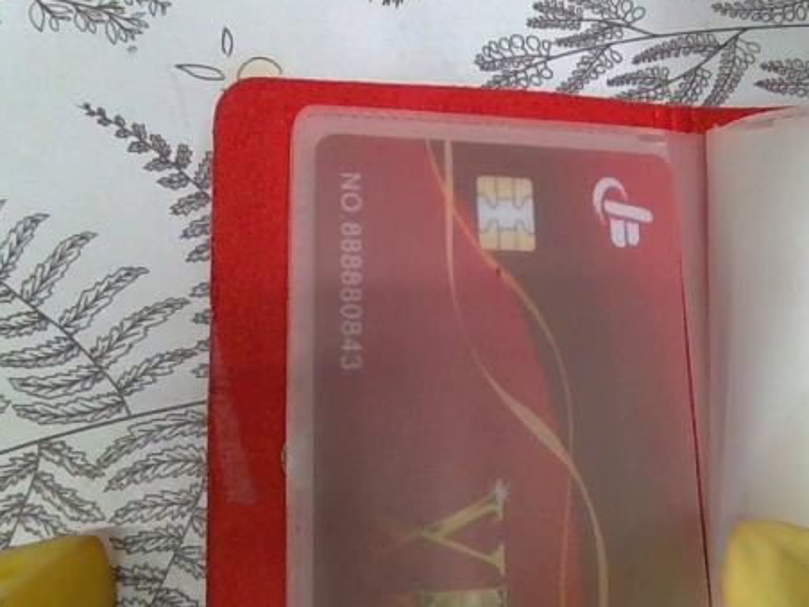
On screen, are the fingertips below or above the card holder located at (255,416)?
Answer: The fingertips appear below the card holder located at (255,416) in the photo.
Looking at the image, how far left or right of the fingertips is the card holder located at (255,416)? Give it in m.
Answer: Approximately 0.023 metres to the left.
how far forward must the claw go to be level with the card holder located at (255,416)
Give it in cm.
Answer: Roughly 1.4 centimetres.
